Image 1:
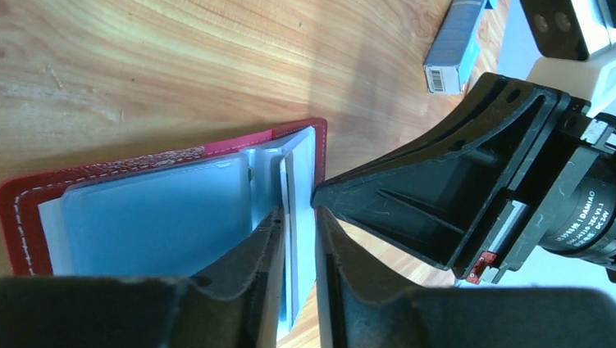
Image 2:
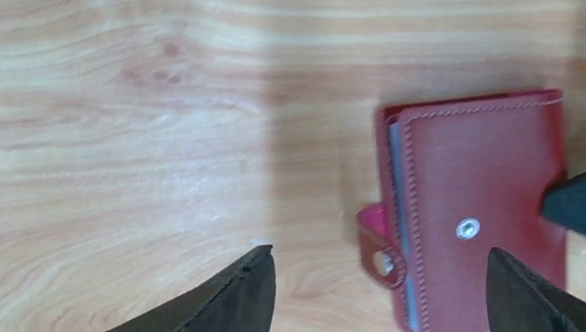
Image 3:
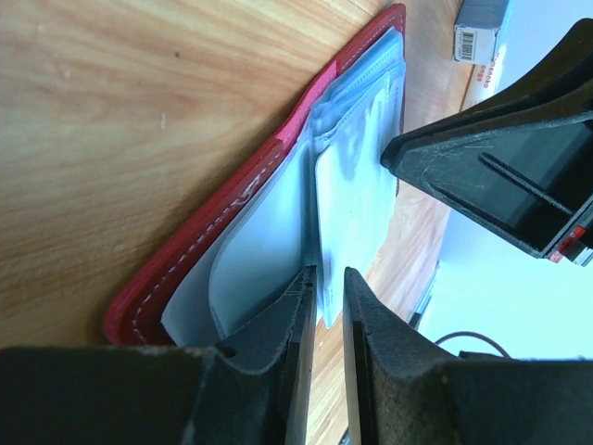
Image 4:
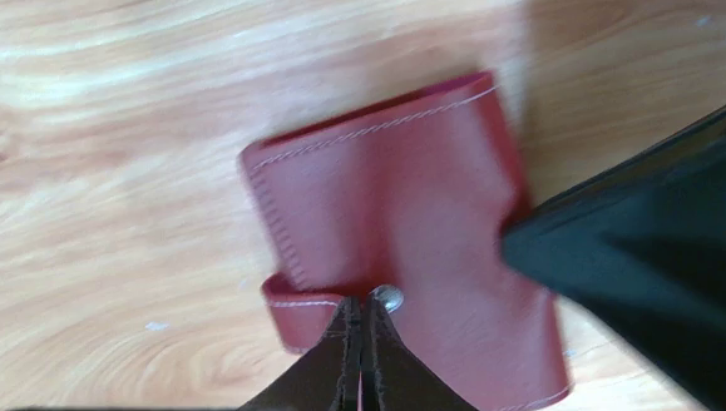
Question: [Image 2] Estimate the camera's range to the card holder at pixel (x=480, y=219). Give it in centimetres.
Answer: around 20.6 cm

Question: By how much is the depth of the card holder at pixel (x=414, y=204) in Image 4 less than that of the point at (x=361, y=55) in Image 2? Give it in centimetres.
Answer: 6.1 cm

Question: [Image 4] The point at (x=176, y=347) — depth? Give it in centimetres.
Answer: around 19.3 cm

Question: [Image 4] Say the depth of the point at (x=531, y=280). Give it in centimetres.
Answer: around 15.7 cm

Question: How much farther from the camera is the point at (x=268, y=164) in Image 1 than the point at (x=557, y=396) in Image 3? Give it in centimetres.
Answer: 11.6 cm

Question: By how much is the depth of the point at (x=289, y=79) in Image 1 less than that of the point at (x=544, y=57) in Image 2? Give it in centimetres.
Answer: 3.2 cm

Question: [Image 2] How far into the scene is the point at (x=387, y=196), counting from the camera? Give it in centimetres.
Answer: around 21.3 cm

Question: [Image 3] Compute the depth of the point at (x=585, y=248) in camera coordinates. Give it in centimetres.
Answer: around 16.1 cm

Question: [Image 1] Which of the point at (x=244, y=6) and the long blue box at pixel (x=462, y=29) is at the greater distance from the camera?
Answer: the long blue box at pixel (x=462, y=29)

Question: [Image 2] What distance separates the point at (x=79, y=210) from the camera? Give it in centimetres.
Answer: around 22.8 cm

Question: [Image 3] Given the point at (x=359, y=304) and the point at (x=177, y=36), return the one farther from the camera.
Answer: the point at (x=359, y=304)

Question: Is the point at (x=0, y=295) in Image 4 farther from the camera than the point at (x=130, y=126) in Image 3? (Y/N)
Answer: Y

